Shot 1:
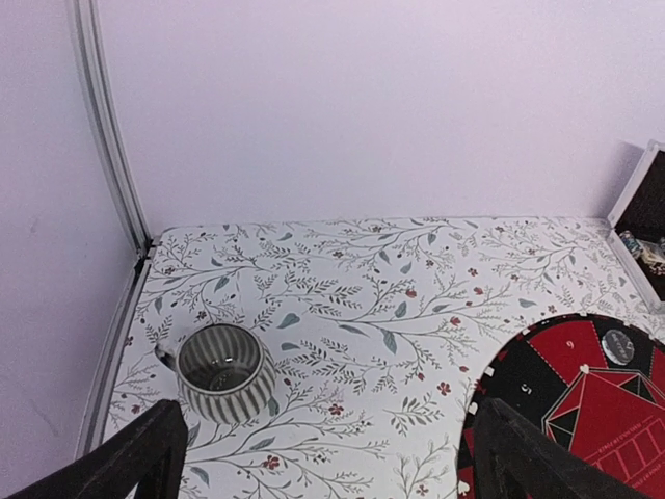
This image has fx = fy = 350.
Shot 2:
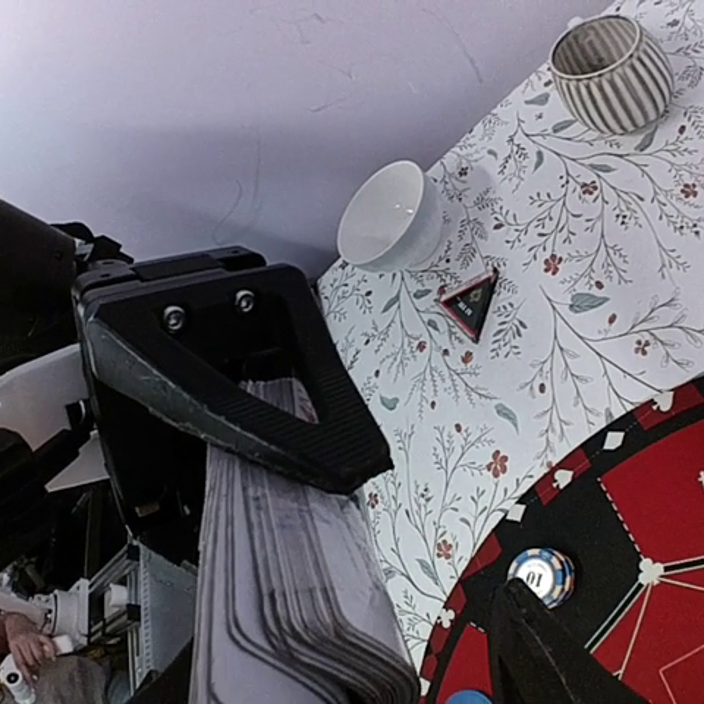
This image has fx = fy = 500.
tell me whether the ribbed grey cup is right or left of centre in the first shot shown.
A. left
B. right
A. left

